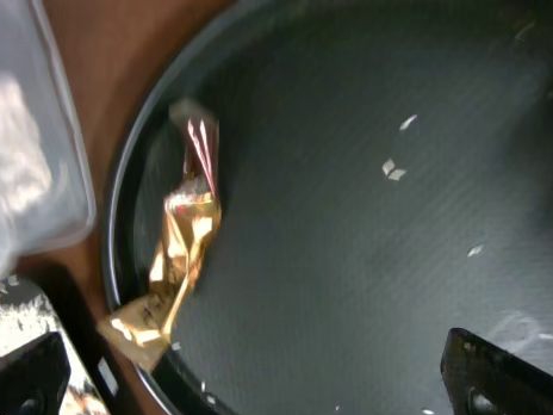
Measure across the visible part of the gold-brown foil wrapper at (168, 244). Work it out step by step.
Actual size ≈ 16.6 cm
Opposite edges: (131, 357), (211, 115)
Size in pixels = √((211 − 131)² + (357 − 115)²) = 255 px
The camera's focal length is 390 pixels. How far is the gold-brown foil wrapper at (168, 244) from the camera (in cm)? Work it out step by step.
Distance from the camera = focal length × actual size / size in pixels = 390 × 16.6 / 255 = 25.4 cm
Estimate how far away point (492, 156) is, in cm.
24.3
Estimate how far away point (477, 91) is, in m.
0.235
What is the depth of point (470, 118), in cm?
23.9
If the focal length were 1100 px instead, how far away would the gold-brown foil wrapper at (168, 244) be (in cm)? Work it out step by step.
Distance from the camera = focal length × actual size / size in pixels = 1100 × 16.6 / 255 = 71.6 cm
